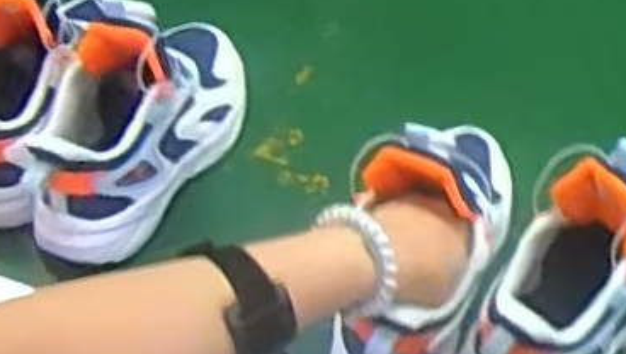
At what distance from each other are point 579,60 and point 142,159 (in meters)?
0.532

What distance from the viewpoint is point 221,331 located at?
495mm

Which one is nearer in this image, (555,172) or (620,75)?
(555,172)

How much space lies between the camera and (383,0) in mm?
1041

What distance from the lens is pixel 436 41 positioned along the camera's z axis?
104.9 cm

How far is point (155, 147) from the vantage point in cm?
69.2

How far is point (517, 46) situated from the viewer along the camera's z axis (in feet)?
3.419

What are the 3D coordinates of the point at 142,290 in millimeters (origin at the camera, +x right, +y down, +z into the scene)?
(-78, 52, 480)

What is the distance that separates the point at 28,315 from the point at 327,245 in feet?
0.509

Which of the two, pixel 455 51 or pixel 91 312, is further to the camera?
pixel 455 51

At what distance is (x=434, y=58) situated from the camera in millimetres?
1052

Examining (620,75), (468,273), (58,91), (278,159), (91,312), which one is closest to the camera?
(91,312)

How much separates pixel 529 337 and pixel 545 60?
536mm

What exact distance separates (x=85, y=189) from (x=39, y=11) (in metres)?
0.128

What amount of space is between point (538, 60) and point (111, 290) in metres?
0.675

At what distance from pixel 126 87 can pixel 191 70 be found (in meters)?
0.058

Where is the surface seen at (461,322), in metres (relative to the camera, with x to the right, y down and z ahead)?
(0.090, 0.088, 0.622)

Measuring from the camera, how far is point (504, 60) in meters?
1.048

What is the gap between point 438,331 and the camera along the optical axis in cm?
59.7

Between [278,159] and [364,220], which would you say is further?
[278,159]

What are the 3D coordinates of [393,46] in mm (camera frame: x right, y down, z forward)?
(82, -131, 1046)

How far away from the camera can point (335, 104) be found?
105.5cm

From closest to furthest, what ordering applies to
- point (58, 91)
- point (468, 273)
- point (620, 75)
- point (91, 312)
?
point (91, 312), point (468, 273), point (58, 91), point (620, 75)
